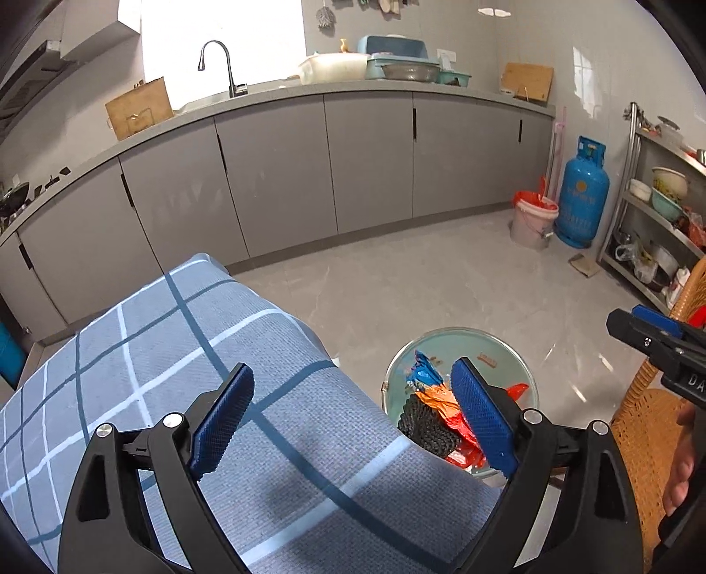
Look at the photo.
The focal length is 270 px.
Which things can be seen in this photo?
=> There is a cloth-covered table, an open bin with rubbish in it, grey cabinets, a tap, basins, cutting boards, a gas cylinder, a bucket, a shelf rack, a woven chair and gripper fingers.
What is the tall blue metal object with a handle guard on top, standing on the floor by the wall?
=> It is a gas cylinder.
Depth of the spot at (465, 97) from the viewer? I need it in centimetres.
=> 101.6 centimeters
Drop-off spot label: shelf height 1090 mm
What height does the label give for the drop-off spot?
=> 1090 mm
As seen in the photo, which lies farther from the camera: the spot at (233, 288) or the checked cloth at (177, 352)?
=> the spot at (233, 288)
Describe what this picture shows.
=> Grippers are held over a covered table in a kitchen with a long curved-looking counter, storage shelves and rubbish in an open container on the floor.
